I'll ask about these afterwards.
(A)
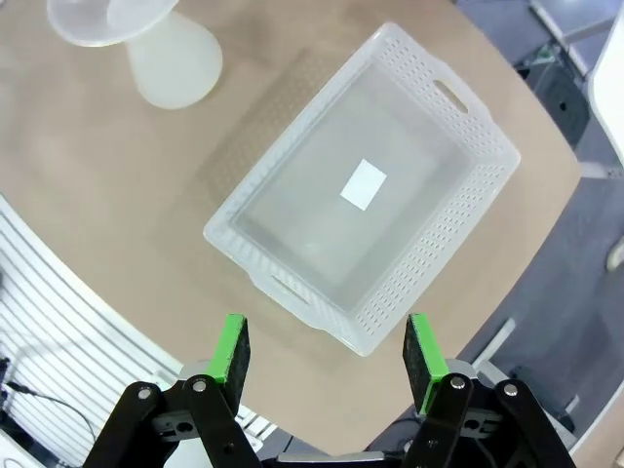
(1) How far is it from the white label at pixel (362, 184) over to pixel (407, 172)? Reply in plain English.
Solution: 6.1 centimetres or so.
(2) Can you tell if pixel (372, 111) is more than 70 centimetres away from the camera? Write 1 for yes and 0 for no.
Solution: 0
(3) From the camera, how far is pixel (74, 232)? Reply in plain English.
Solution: Somewhere near 37.0 centimetres.
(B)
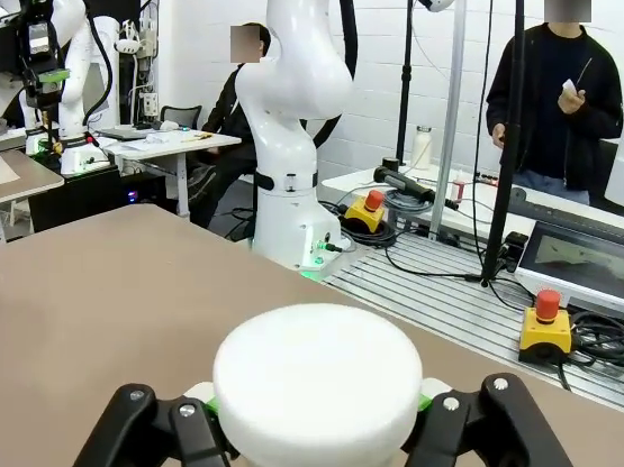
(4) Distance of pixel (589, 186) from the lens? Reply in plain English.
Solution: About 125.3 centimetres from the camera.
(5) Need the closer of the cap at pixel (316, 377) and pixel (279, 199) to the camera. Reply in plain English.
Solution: That's the cap at pixel (316, 377).
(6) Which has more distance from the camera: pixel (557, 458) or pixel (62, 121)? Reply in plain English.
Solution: Pixel (62, 121) is further.
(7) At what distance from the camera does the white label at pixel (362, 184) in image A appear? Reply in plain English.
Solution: The camera is 41.5 centimetres from the white label at pixel (362, 184) in image A.
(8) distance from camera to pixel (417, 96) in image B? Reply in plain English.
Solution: That's 242.9 centimetres.
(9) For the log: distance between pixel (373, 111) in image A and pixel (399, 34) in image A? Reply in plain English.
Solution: The distance is about 10.4 centimetres.
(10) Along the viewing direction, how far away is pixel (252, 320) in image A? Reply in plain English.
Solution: It's 41.6 centimetres away.
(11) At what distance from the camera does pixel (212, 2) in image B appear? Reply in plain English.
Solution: 341.3 centimetres.
